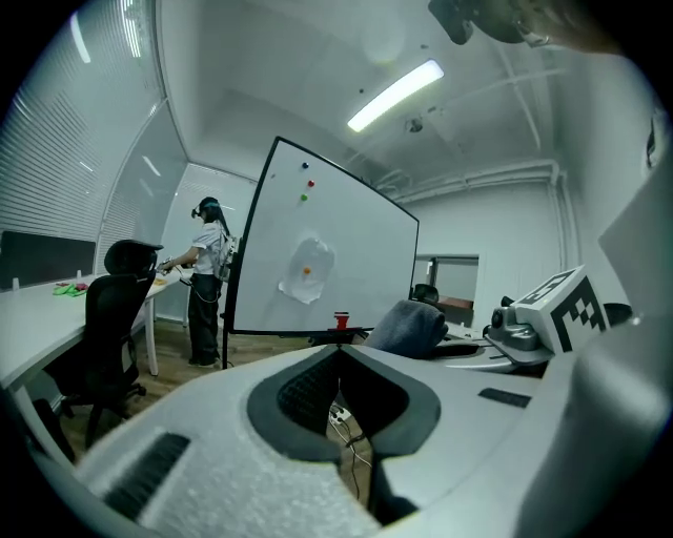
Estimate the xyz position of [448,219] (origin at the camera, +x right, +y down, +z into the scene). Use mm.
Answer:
(1798, -837, 2176)

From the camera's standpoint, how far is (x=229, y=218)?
2.021m

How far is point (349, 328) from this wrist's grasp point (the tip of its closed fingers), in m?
0.810

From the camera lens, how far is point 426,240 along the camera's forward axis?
8.167ft

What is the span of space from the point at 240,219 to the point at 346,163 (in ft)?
7.530

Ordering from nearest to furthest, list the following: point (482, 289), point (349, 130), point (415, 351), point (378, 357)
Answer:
point (378, 357) < point (415, 351) < point (482, 289) < point (349, 130)

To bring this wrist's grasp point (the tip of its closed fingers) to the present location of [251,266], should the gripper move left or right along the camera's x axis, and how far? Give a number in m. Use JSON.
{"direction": "left", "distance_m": 0.341}

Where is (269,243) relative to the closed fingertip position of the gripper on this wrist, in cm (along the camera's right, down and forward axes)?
(-28.1, -16.7, 50.3)

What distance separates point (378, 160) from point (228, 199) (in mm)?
2911

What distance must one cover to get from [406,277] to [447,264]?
1687mm

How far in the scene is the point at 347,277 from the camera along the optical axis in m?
0.838

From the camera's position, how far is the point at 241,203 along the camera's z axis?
82.28 inches

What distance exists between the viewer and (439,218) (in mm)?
2317

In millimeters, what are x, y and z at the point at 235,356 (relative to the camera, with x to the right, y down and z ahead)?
(-1140, 966, 1473)

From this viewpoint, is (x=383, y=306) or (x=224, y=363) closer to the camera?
(x=224, y=363)

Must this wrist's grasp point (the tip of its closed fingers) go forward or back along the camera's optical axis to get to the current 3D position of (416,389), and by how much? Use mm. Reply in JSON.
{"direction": "back", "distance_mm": 55}

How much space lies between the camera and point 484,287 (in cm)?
168.2

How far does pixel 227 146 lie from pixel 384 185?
111.37 inches

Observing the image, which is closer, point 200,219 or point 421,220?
point 200,219

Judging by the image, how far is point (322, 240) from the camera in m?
0.743

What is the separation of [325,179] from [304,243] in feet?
1.169

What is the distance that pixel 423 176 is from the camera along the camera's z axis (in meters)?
2.378

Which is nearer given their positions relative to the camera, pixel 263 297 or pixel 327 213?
pixel 263 297

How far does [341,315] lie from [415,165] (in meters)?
3.202

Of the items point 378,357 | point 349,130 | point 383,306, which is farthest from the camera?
point 349,130

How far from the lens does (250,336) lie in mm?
2040

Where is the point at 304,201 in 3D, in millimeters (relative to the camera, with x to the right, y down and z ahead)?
(-148, -321, 684)
